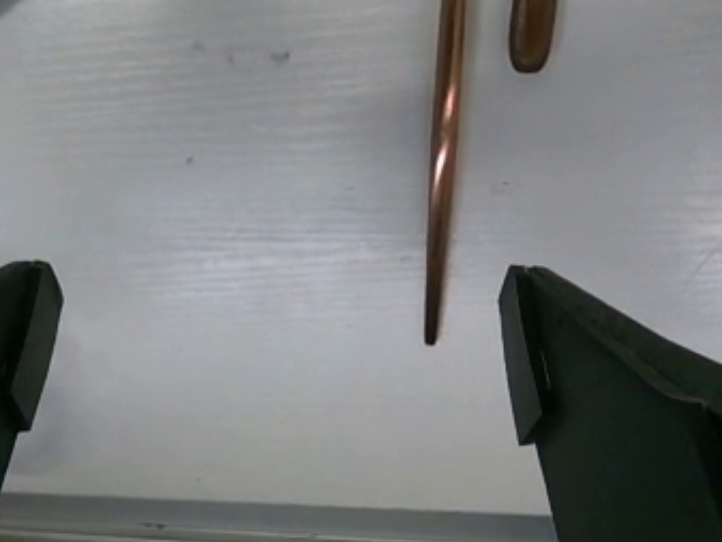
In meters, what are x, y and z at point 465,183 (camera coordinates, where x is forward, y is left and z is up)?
(0.255, -0.031, 0.027)

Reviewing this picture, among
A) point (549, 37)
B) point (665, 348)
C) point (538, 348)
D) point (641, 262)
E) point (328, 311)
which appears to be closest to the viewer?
point (665, 348)

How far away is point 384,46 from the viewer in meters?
0.242

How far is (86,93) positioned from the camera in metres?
0.268

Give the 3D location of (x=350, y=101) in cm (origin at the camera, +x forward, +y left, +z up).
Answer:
(25.1, 0.3, 5.1)

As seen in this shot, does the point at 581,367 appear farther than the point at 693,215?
No

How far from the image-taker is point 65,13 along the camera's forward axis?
257 millimetres

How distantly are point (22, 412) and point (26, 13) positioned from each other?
6.63 inches

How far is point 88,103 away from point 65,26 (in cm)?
2.6

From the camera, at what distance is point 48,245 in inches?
11.68

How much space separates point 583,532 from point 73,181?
0.717 ft

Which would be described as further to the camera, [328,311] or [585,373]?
[328,311]

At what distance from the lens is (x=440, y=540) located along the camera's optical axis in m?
0.317

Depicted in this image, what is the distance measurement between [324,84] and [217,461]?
15.2 centimetres

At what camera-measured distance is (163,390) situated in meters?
0.313

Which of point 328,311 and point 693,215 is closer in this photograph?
point 693,215

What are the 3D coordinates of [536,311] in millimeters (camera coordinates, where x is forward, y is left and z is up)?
(139, -28, -6)

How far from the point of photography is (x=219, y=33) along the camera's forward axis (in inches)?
9.84

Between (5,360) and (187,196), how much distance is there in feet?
0.489

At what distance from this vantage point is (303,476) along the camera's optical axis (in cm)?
31.7

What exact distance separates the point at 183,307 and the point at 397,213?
0.282ft

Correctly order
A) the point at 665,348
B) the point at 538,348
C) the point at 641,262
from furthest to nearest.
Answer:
1. the point at 641,262
2. the point at 538,348
3. the point at 665,348

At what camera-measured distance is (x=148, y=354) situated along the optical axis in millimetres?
308
